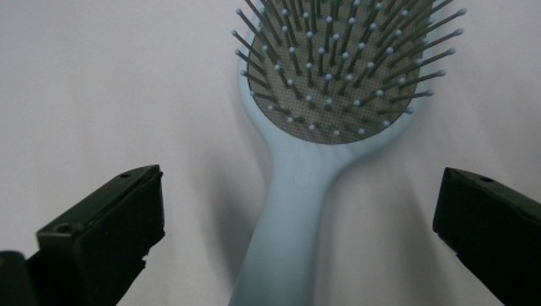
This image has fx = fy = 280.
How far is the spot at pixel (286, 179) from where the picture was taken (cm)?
9.8
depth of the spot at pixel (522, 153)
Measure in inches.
4.1
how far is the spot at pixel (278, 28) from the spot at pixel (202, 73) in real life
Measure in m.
0.052
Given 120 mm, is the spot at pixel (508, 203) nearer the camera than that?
Yes.
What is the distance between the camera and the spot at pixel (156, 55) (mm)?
131
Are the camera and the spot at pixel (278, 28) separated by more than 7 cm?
Yes.
